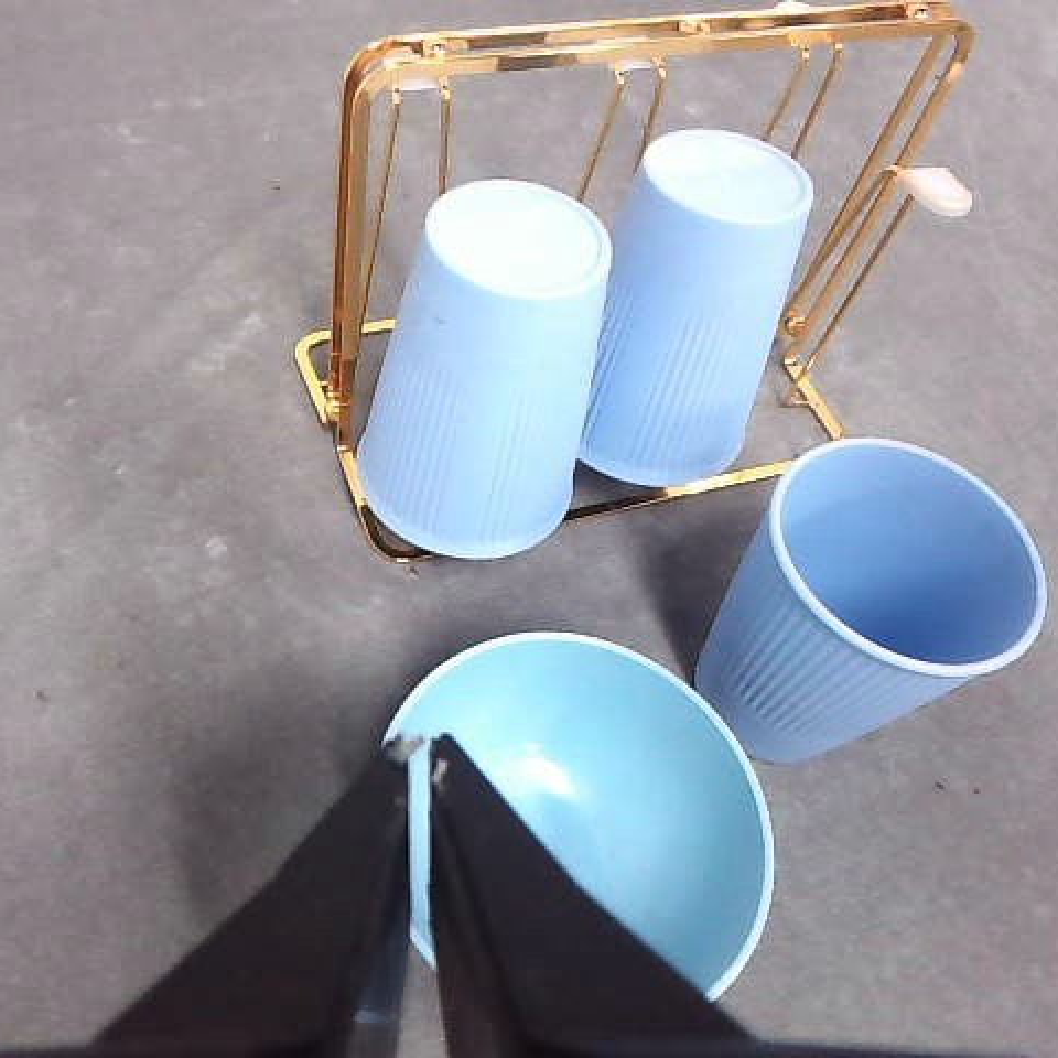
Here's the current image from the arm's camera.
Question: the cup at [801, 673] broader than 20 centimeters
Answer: no

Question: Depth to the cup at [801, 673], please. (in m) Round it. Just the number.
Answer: 0.31

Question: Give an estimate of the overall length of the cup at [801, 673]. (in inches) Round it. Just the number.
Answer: 5

